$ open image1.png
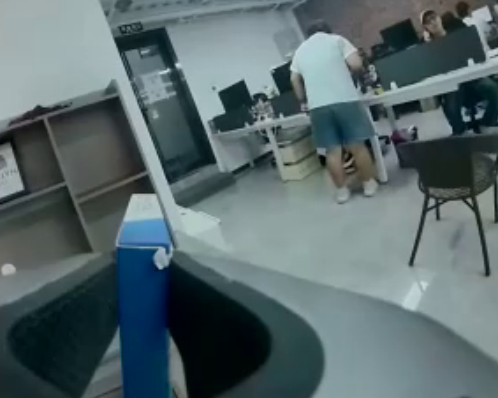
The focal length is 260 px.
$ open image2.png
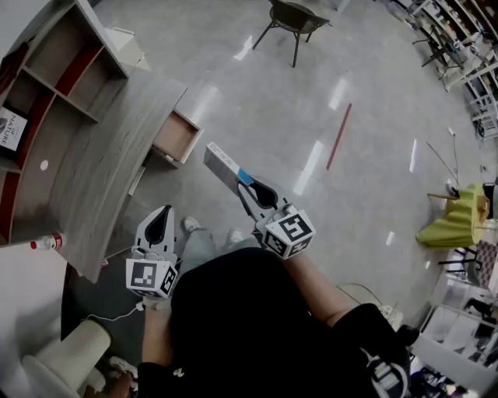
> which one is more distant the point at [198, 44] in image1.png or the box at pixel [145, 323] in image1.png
the point at [198, 44] in image1.png
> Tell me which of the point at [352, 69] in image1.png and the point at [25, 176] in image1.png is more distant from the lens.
the point at [352, 69] in image1.png
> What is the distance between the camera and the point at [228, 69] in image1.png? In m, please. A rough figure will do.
4.0 m
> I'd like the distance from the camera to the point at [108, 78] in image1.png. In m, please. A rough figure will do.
0.8 m
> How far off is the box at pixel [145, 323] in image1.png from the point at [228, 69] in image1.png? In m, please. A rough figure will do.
4.4 m
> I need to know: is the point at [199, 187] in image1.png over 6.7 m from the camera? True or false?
false
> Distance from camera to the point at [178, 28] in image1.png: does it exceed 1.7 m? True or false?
true
